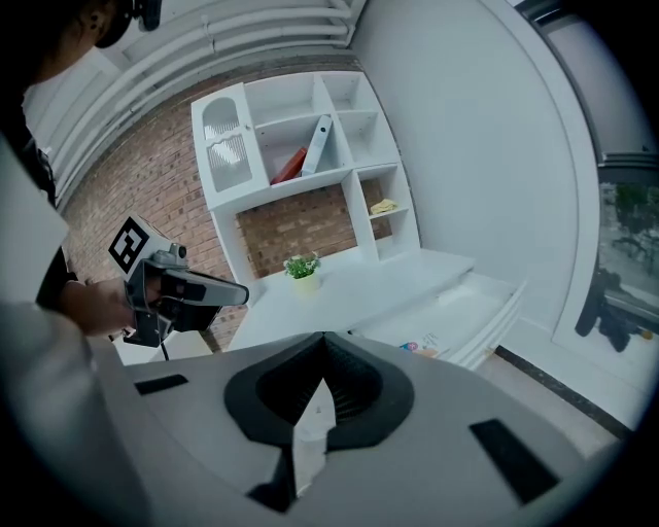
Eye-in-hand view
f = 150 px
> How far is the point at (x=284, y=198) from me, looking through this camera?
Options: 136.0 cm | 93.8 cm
93.8 cm
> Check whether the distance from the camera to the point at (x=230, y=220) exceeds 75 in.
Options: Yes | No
No
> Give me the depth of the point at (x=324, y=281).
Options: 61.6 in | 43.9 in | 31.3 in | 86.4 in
31.3 in
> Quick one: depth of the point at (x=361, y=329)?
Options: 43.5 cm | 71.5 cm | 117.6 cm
43.5 cm
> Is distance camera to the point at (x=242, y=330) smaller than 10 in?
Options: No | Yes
No
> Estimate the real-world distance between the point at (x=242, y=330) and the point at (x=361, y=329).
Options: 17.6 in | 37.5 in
17.6 in
